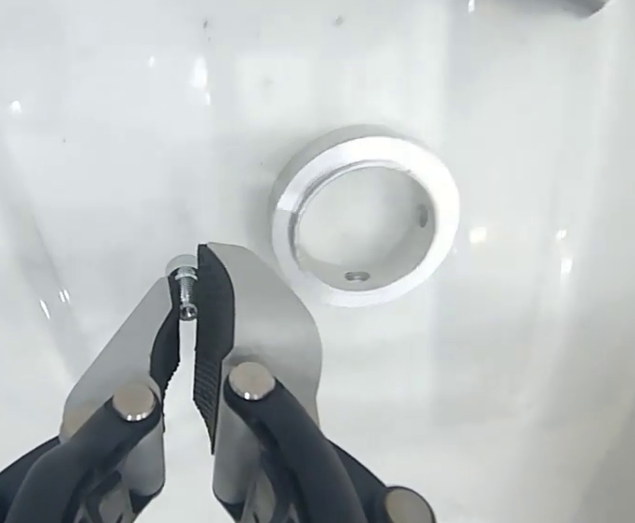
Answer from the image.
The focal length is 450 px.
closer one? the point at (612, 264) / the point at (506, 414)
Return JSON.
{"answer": "point at (612, 264)"}
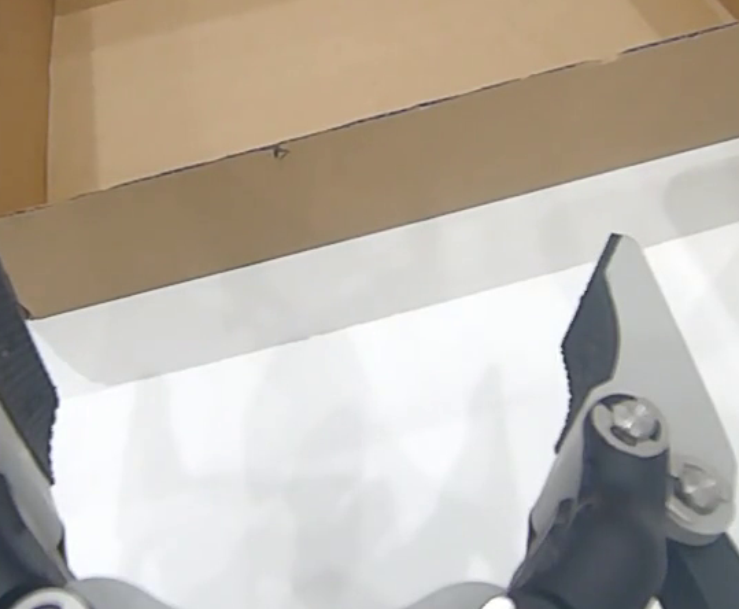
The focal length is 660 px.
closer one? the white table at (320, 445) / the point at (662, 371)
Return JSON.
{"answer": "point at (662, 371)"}
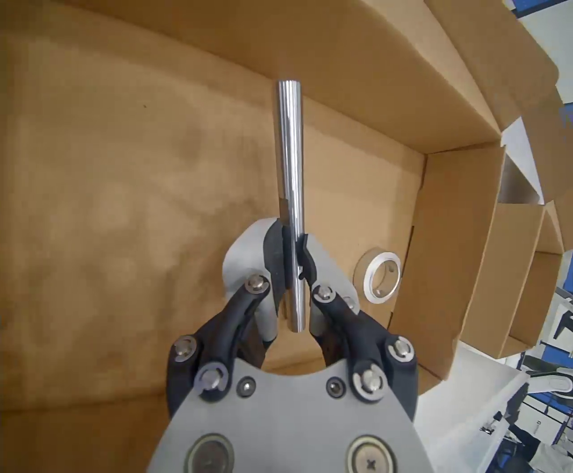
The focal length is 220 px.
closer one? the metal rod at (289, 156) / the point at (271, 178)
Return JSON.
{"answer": "metal rod at (289, 156)"}
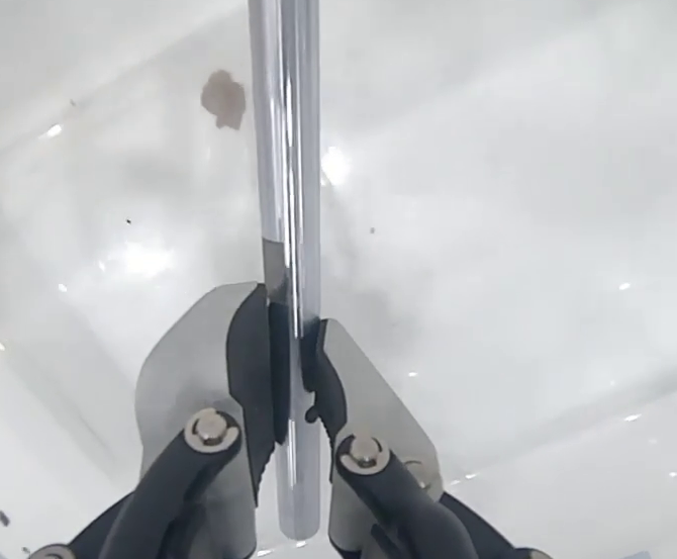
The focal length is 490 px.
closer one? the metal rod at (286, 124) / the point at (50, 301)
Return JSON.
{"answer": "metal rod at (286, 124)"}
